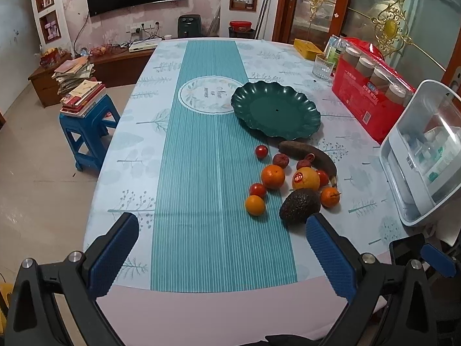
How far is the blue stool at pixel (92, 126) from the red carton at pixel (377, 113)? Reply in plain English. About 128.5 cm, straight-line.
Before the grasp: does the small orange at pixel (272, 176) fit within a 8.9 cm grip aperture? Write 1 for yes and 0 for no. 1
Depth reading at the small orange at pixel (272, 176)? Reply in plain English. Its depth is about 34.7 cm.
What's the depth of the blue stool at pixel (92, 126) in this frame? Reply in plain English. Approximately 95.0 cm.
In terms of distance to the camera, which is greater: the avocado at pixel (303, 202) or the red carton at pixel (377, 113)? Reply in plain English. Probably the red carton.
